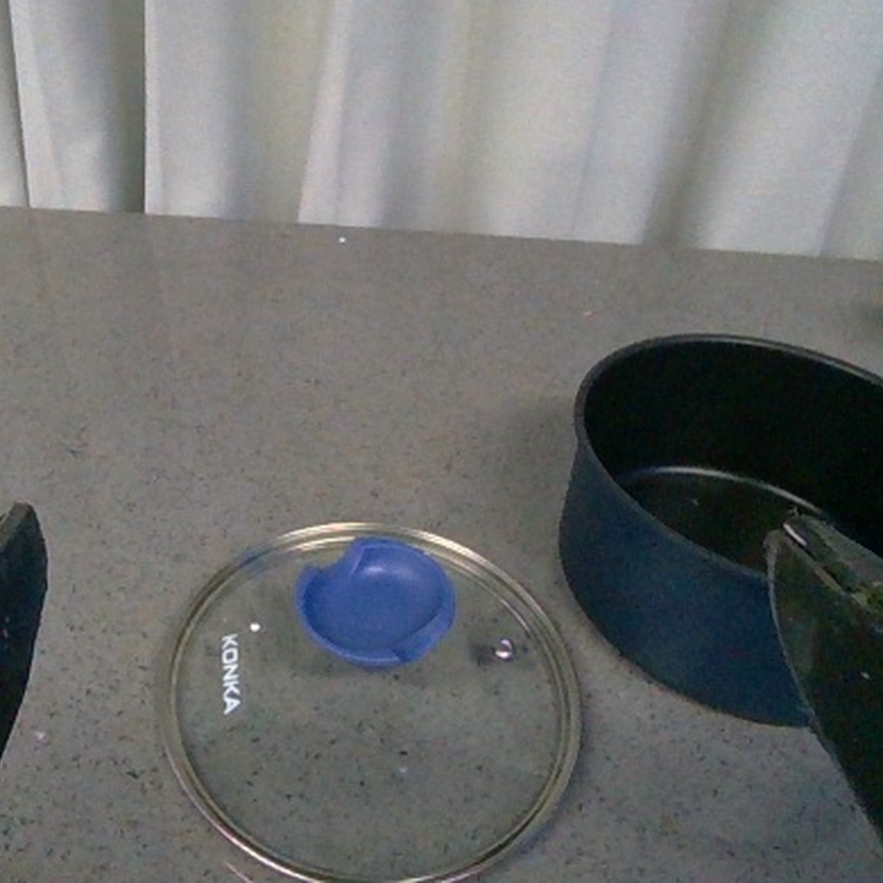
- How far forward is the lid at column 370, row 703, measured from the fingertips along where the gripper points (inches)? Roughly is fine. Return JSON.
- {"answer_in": 6}
